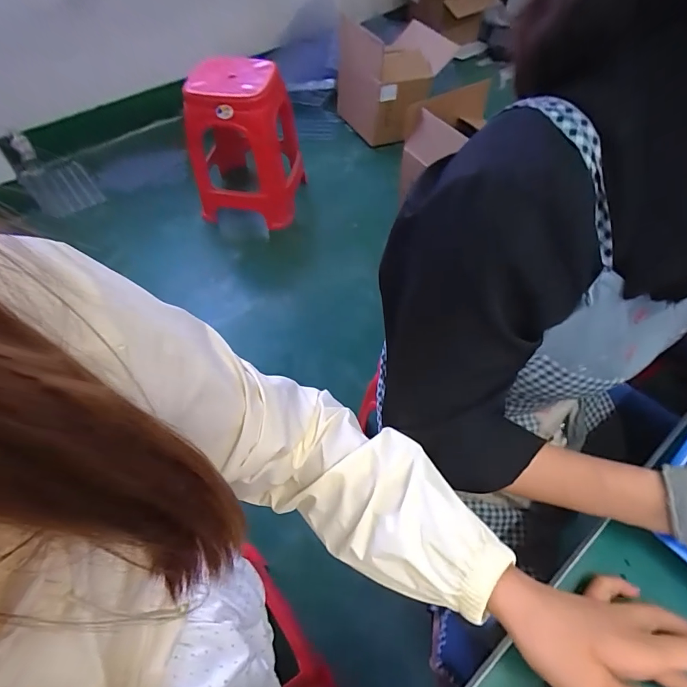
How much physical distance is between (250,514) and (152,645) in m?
0.606

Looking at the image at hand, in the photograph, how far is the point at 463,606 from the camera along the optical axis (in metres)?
0.289

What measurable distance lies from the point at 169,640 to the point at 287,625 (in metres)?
0.498

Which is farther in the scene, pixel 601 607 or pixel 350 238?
pixel 350 238

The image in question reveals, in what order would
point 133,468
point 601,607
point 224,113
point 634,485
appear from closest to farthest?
1. point 133,468
2. point 601,607
3. point 634,485
4. point 224,113

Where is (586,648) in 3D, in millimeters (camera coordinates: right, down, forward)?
(152, 190, 248)

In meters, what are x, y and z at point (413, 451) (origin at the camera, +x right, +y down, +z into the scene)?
(0.062, 0.096, 0.354)

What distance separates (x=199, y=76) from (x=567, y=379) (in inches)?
61.91

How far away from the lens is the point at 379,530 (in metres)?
0.321

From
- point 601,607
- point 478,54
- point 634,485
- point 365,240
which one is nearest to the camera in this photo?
point 601,607

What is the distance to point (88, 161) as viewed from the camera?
5.247 ft

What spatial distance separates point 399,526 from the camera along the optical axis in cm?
31.7

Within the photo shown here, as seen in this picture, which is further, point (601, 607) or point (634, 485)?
point (634, 485)

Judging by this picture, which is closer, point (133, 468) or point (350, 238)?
point (133, 468)

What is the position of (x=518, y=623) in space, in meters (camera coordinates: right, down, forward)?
(0.117, 0.188, 0.267)

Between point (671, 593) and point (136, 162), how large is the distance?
1.907 metres

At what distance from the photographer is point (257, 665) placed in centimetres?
44.7

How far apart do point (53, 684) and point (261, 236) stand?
155.5 centimetres

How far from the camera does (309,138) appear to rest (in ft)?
6.294

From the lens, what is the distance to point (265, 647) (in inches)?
19.67

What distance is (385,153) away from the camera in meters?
1.723

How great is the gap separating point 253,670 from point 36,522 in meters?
0.407

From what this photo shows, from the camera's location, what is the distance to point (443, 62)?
1.676 meters
